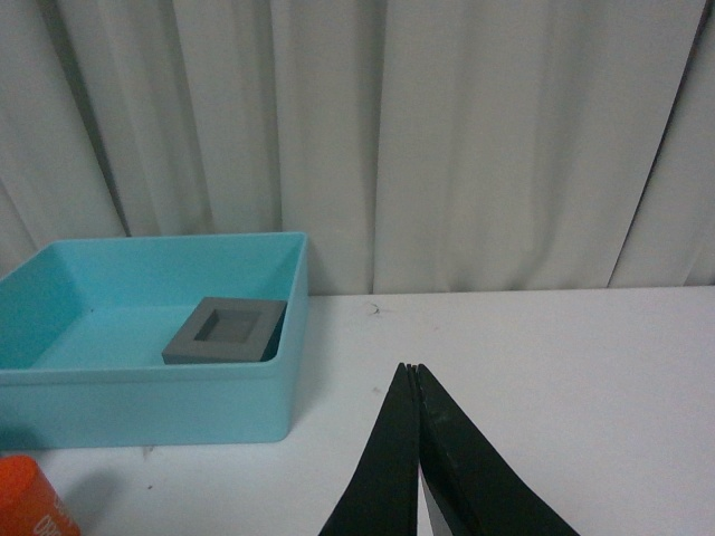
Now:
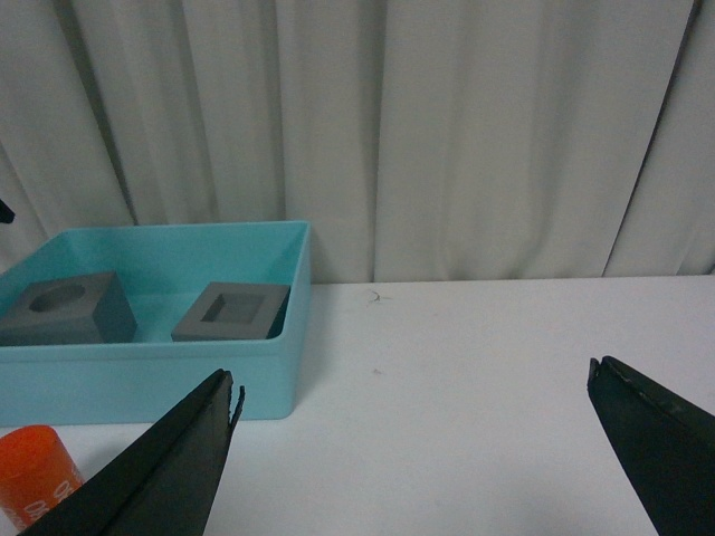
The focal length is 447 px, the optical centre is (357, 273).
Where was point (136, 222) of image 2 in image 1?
[128, 234]
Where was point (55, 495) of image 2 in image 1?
[35, 531]
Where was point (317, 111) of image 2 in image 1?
[314, 119]
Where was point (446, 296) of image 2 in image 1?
[447, 308]
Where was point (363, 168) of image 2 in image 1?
[362, 177]
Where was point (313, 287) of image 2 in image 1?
[310, 300]
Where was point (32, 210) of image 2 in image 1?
[22, 223]
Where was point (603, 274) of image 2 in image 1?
[609, 284]
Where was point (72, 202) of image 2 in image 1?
[61, 214]
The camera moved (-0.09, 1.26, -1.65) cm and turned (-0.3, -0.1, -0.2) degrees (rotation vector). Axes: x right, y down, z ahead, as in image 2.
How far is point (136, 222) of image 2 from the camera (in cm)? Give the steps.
In image 1: (128, 234)
Lens distortion: small
Without the rotation = (128, 234) rotated by (0.3, 0.1, 0.2) degrees = (129, 231)
Disparity in y = 231 − 222 = 9 px, too small to triangulate
Depth by eye ≈ 58.4 cm
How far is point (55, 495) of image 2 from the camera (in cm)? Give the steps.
In image 1: (35, 531)
Lens distortion: small
Without the rotation = (35, 531) rotated by (0.3, 0.1, 0.2) degrees = (36, 526)
Disparity in y = 526 − 495 = 31 px
Pixels from centre = 526 − 273 = 253 px
Depth = (focal length × move down − pixels from centre × move ahead) / disparity = (447 × 1.26 − 253 × (-1.65)) / 31 = (563.22 − (-417.45)) / 31 = 980.67 / 31 = 31.6 cm
